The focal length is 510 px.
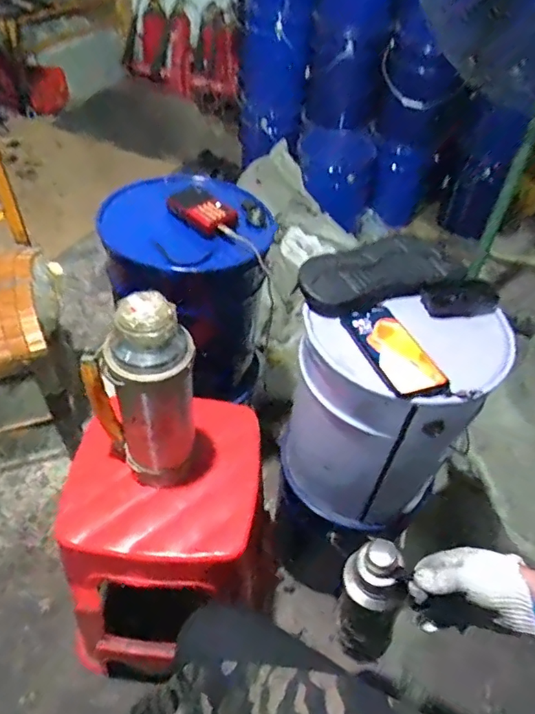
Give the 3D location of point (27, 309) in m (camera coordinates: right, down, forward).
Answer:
(-0.459, -0.090, 0.982)

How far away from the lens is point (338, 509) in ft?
2.900

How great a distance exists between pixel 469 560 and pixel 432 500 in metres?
0.821

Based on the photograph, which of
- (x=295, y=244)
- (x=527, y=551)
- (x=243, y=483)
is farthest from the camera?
(x=295, y=244)

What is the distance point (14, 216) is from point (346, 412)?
0.931m

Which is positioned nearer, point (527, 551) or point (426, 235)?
point (527, 551)

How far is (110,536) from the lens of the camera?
73.7 centimetres

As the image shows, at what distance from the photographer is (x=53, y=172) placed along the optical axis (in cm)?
217.2

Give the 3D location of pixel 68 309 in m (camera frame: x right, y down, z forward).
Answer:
(-0.666, -0.160, 1.715)

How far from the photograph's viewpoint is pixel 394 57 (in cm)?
189.0

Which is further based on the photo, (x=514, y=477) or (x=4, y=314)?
(x=514, y=477)

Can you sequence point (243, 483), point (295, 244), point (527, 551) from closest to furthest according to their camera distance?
point (243, 483) → point (527, 551) → point (295, 244)

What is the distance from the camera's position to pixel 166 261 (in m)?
0.776

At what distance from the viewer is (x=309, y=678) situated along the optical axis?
0.565 metres

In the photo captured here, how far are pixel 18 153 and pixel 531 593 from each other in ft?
8.715

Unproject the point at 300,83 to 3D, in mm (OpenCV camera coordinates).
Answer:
(125, -1045, 1961)

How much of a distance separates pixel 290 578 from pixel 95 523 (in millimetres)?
543

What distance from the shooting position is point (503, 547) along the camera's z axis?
1320 millimetres

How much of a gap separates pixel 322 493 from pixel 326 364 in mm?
312

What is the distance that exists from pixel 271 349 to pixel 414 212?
1.136 meters

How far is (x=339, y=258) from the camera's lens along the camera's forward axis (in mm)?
745

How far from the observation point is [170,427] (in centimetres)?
70.5

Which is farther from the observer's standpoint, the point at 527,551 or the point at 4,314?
the point at 527,551
